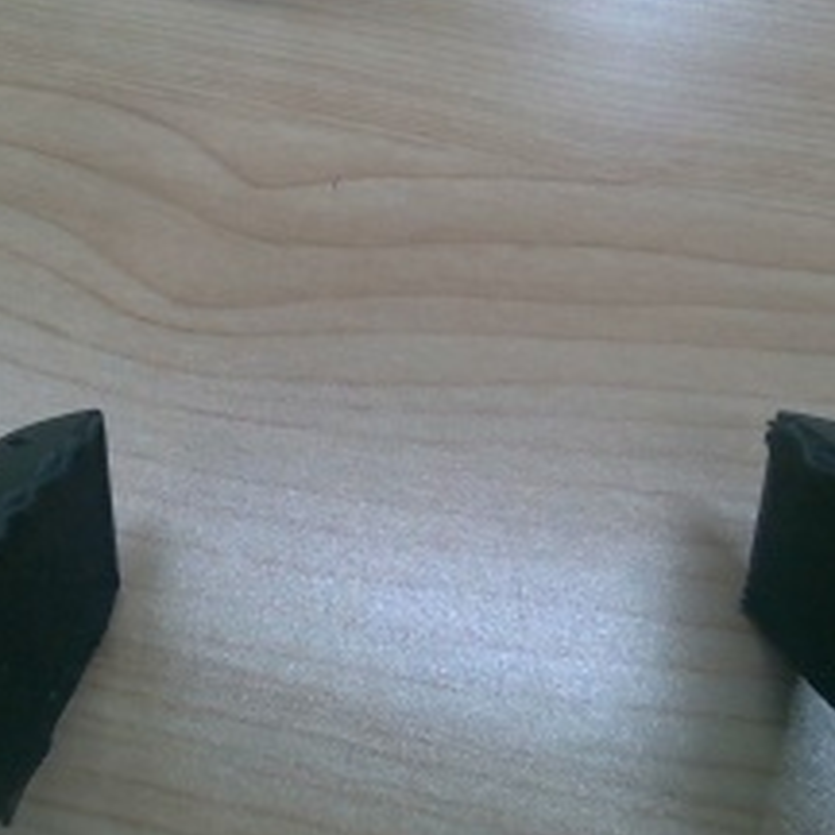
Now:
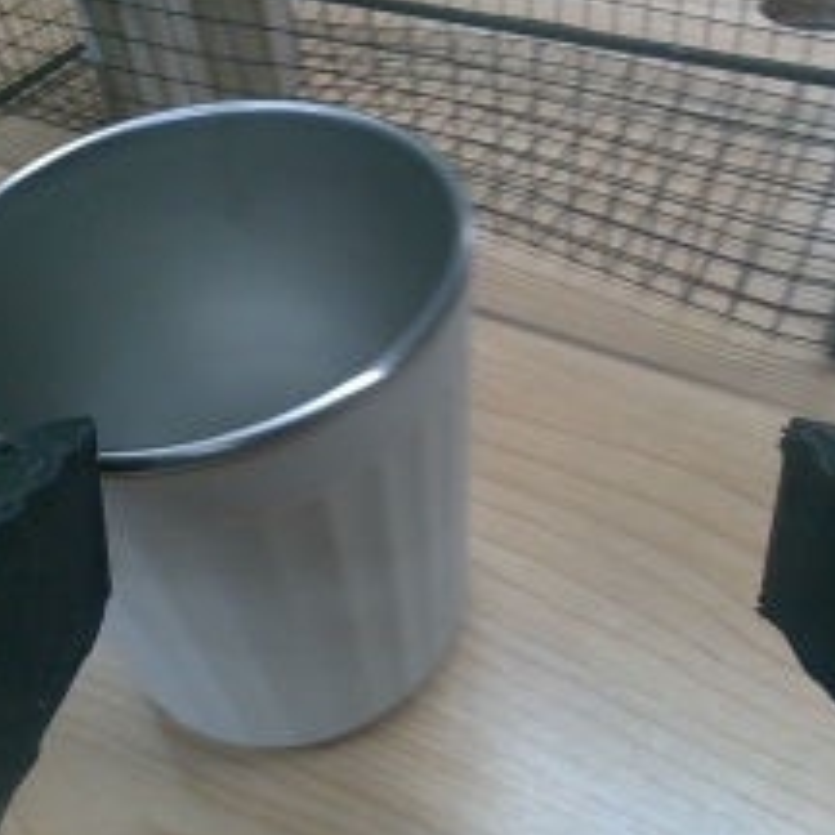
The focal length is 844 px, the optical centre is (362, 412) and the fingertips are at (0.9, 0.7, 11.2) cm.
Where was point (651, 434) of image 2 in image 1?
[21, 55]
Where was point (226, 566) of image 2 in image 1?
out of view
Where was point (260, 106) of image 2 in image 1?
out of view
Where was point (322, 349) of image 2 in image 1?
out of view
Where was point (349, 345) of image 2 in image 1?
out of view
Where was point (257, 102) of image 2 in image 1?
out of view
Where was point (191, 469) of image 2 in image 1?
out of view
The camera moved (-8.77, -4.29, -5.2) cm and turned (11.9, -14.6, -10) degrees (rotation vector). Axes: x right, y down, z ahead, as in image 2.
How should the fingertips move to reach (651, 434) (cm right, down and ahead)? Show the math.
In image 1: (21, 55)
Lens distortion: small
Without the rotation = (21, 55) rotated by (-11.9, 14.6, 10) degrees = (309, 232)
Parallax in x = 309 - 651 = -342 px
Pixels from centre = 309 - 362 = -53 px
Depth = (focal length · move right - pixels from centre · move ahead) / parallax = (844 · (-8.77) - (-53) · (-5.2)) / (-342) = (-7401.88 - 275.6) / (-342) = -7677.48 / (-342) = 22.4 cm
Right of the camera = (x - centre x) · depth / focal length = (651 - 362) · 22.4 / 844 = 7.7 cm
Down from the camera = (y - centre y) · depth / focal length = (434 - 412) · 22.4 / 844 = 0.6 cm
Offset = (right, down, depth) - fingertips = (7.7, 0.6, 22.4) - (0.9, 0.7, 11.2) = (6.8, -0.1, 11.2) cm
Is that point where the fingertips would close? no
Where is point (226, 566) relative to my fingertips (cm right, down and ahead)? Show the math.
In image 1: out of view, so can't triangulate
Estimated depth ≈ 12.3 cm
Right of the camera = (x - centre x) · depth / focal length = (226 - 362) · 12.3 / 844 = -2.0 cm
Down from the camera = (y - centre y) · depth / focal length = (566 - 412) · 12.3 / 844 = 2.2 cm
Offset = (right, down, depth) - fingertips = (-2.0, 2.2, 12.3) - (0.9, 0.7, 11.2) = (-2.9, 1.5, 1.1) cm
Is that point where the fingertips would close? no
